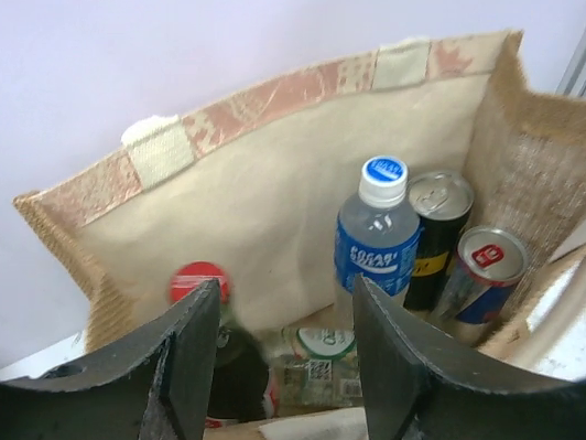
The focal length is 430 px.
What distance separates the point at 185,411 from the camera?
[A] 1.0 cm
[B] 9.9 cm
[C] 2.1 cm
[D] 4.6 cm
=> B
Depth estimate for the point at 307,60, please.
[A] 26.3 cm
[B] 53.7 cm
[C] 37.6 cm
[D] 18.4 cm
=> C
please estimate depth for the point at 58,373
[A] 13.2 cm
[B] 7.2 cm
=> B
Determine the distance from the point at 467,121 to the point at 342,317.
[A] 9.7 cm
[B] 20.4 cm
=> B
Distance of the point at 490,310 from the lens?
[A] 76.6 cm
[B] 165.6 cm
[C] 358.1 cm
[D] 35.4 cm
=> D
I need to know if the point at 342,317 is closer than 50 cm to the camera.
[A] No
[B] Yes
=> B
